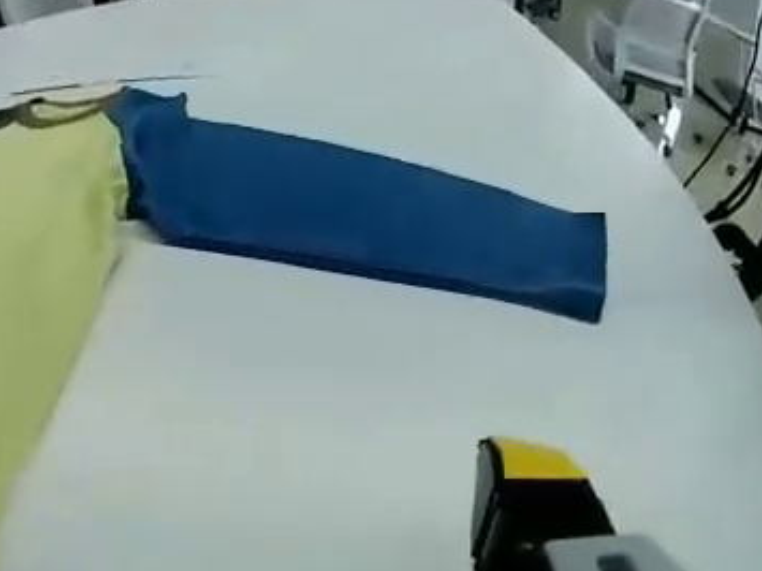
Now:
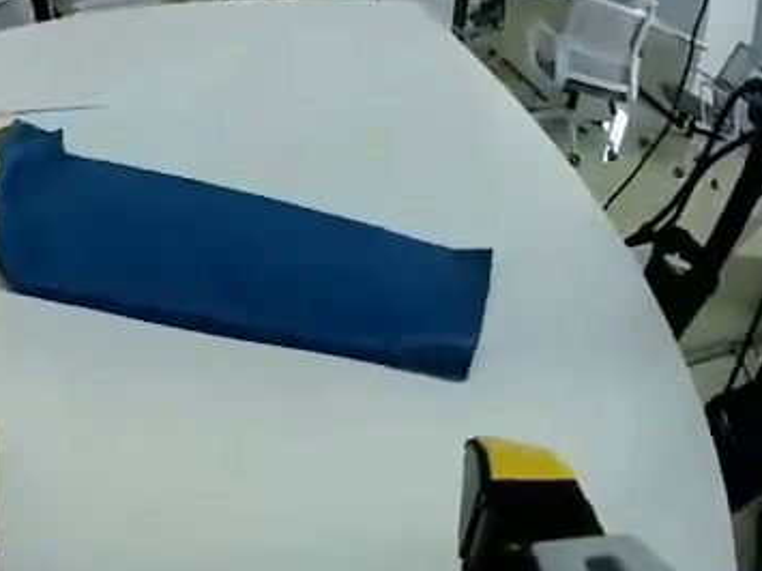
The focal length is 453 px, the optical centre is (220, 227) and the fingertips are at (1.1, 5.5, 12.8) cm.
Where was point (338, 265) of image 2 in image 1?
[476, 221]
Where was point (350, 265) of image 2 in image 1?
[487, 221]
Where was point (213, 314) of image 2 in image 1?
[370, 262]
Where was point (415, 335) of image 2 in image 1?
[550, 282]
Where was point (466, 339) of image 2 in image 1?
[595, 286]
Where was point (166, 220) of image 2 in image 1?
[311, 177]
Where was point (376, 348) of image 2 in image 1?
[518, 293]
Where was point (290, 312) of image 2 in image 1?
[438, 261]
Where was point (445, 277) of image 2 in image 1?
[569, 234]
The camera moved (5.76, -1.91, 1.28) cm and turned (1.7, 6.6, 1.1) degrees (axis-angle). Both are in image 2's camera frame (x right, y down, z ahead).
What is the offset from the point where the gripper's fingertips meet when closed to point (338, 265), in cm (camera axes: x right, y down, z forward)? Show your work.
In image 1: (476, 221)
Lens distortion: too large to triangulate
Depth ≈ 23.3 cm
Right of the camera = (x − centre x) × depth / focal length = (338 − 220) × 23.3 / 453 = 6.1 cm
Down from the camera = (y − centre y) × depth / focal length = (265 − 227) × 23.3 / 453 = 2.0 cm
Offset = (right, down, depth) − fingertips = (6.1, 2.0, 23.3) − (1.1, 5.5, 12.8) = (5.0, -3.5, 10.5) cm
If I closed now, would that point be between the fingertips? no
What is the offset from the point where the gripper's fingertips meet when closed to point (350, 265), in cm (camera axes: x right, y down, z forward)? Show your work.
In image 1: (487, 221)
Lens distortion: too large to triangulate
Depth ≈ 23.2 cm
Right of the camera ≈ 6.9 cm
Down from the camera ≈ 2.0 cm
Offset = (right, down, depth) − fingertips = (6.9, 2.0, 23.2) − (1.1, 5.5, 12.8) = (5.8, -3.5, 10.4) cm
If I closed now, would that point be between the fingertips? no
